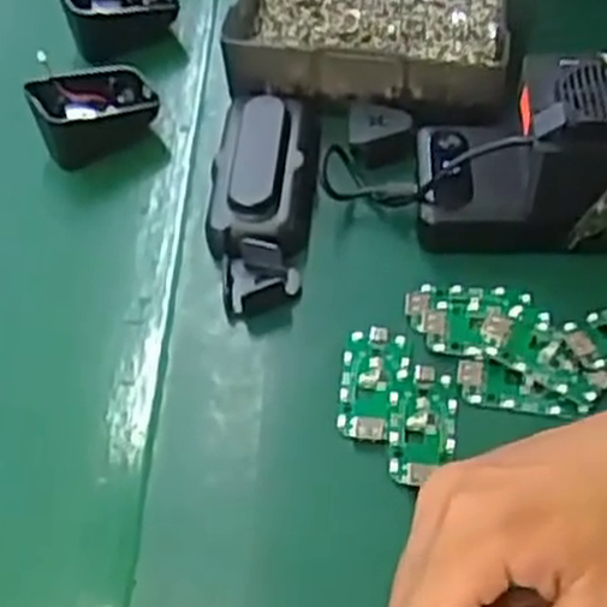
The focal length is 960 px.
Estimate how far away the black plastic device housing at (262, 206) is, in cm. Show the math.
Opposite edges: (267, 93), (240, 319)
True size ≈ 12.1 cm
Size in pixels = √((267 - 240)² + (319 - 93)²) = 228 px
Distance from the camera = focal length · true size / size in pixels = 960 · 12.1 / 228 = 50.9 cm
